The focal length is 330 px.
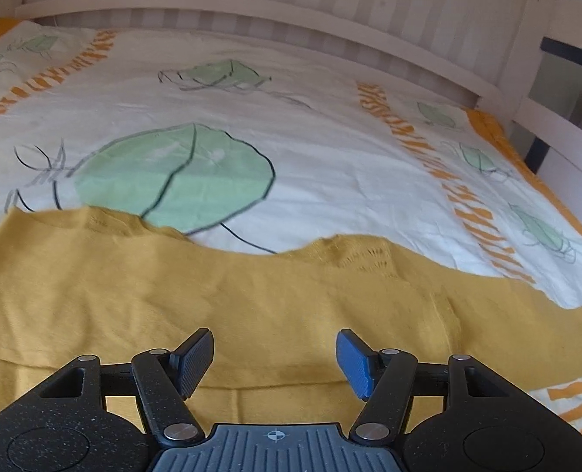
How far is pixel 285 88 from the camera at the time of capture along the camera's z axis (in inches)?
27.65

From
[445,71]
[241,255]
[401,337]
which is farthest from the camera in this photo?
[445,71]

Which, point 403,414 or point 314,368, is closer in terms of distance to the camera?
point 403,414

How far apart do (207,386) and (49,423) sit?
0.392 ft

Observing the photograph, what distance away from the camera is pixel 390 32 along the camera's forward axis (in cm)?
91.8

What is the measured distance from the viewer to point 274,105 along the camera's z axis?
58.7 centimetres

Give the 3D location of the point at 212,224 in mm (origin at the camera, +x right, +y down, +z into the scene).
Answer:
(-68, -11, 277)

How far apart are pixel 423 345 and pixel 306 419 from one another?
10.9 cm

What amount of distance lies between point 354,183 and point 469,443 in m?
0.370

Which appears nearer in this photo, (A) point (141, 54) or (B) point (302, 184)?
(B) point (302, 184)

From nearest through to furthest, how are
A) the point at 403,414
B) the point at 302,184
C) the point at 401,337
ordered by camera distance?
1. the point at 403,414
2. the point at 401,337
3. the point at 302,184

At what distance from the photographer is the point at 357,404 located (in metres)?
0.169

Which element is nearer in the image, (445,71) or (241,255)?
(241,255)

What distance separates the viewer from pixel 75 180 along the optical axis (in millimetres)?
284

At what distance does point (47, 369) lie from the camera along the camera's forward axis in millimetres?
136

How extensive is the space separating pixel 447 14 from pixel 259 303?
121.4 centimetres

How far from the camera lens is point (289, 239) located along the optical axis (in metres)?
0.282

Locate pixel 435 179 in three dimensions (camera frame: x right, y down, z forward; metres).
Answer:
(0.234, -0.095, 0.484)

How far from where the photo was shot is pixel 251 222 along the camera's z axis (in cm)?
29.0

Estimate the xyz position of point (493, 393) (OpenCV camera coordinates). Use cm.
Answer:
(5.8, 4.3, 7.0)

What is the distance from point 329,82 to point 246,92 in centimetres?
33.9

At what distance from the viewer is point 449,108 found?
95.8cm

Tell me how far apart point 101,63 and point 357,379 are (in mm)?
936
